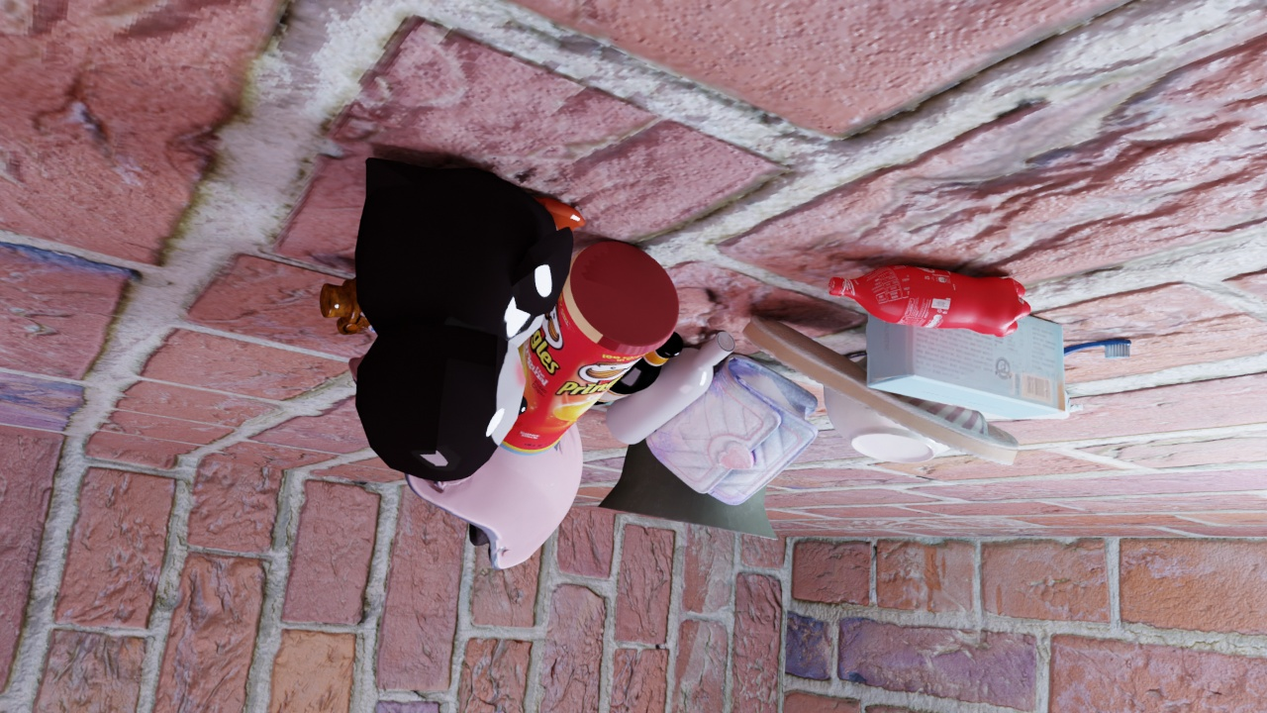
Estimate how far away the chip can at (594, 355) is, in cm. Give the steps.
Edges: (644, 251), (528, 453)
Actual span across the line of sight ~ 18.3 cm
Span in the image = sqrt((644 - 528)**2 + (453 - 251)**2) = 233 px
Focal length ~ 910 px
Depth = focal length * actual span / span in the image = 910 * 18.3 / 233 = 71.5 cm
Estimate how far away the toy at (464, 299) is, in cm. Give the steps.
Edges: (464, 168), (464, 478)
Actual span across the line of sight ~ 19.1 cm
Span in the image = 478 - 168 = 310 px
Depth = focal length * actual span / span in the image = 910 * 19.1 / 310 = 56.1 cm
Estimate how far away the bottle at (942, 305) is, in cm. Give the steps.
Edges: (828, 286), (1031, 310)
Actual span across the line of sight ~ 14.5 cm
Span in the image = sqrt((1031 - 828)**2 + (310 - 286)**2) = 204 px
Depth = focal length * actual span / span in the image = 910 * 14.5 / 204 = 64.7 cm
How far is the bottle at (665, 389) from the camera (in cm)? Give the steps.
Edges: (611, 434), (734, 341)
Actual span across the line of sight ~ 15.5 cm
Span in the image = sqrt((734 - 611)**2 + (434 - 341)**2) = 154 px
Depth = focal length * actual span / span in the image = 910 * 15.5 / 154 = 91.6 cm
